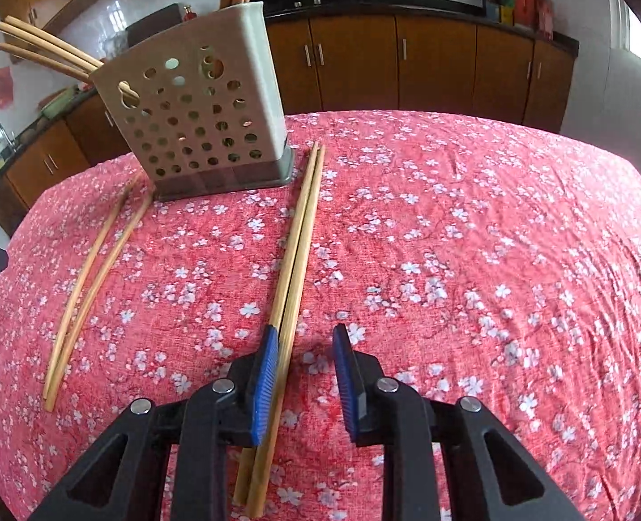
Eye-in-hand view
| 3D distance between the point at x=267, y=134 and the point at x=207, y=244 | 0.088 m. |
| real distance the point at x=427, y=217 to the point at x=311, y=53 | 1.185 m. |
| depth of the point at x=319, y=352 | 0.128 m. |
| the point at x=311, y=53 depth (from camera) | 0.965 m. |
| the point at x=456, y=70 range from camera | 0.980 m. |
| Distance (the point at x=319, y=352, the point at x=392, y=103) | 1.363 m. |
